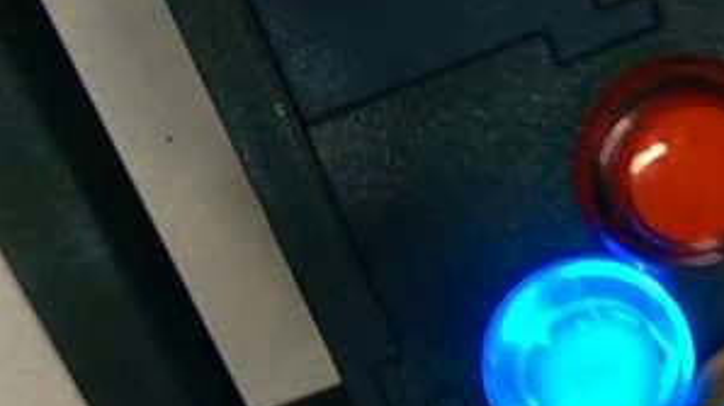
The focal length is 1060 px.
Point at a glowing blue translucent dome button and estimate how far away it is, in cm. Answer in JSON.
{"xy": [591, 361], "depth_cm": 15.8}
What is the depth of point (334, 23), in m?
0.15
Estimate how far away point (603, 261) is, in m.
0.16
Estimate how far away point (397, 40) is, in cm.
14.7
